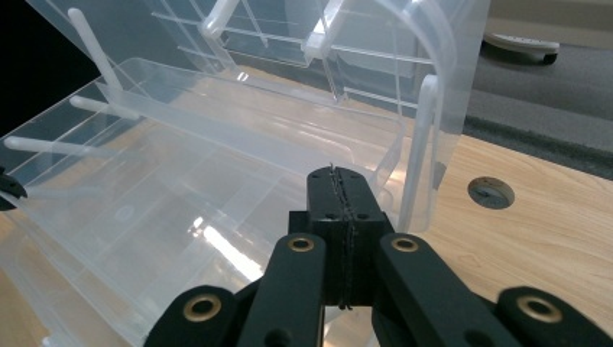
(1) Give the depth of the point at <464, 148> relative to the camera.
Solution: 0.419 meters.
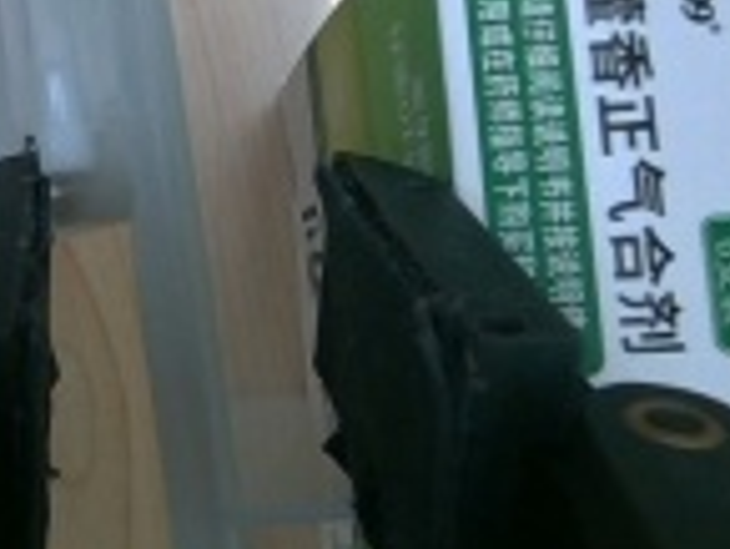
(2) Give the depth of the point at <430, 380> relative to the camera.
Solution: 0.080 meters.
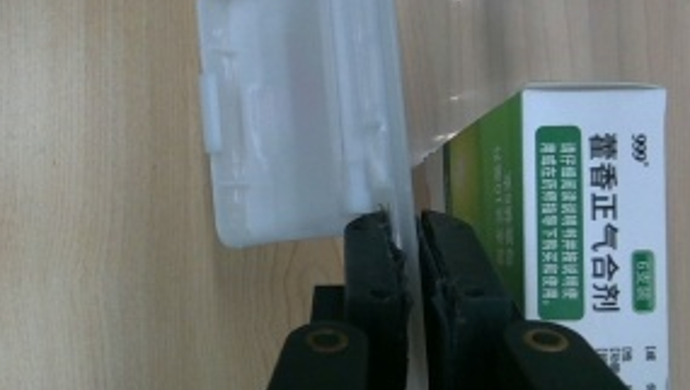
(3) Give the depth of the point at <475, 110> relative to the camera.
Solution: 0.194 meters.
